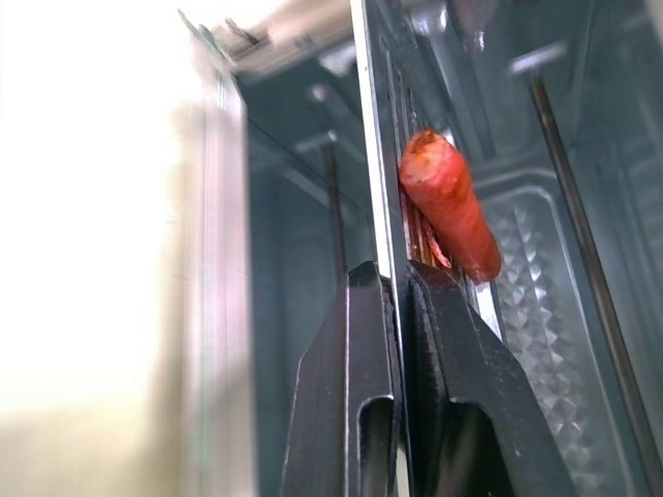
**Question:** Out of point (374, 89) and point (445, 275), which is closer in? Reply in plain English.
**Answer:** In the comparison between point (374, 89) and point (445, 275), the closer to the camera is point (445, 275).

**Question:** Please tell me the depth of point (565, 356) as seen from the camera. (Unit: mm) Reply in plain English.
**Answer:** The camera is separated from point (565, 356) by 241 mm.

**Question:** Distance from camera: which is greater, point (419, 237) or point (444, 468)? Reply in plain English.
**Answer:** Checking point (419, 237) against point (444, 468), the farther from the camera turns out to be point (419, 237).

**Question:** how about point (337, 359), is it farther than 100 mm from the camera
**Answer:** no

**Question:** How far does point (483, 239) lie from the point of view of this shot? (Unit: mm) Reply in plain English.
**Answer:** Seen from the camera, point (483, 239) lies at a depth of 147 mm.

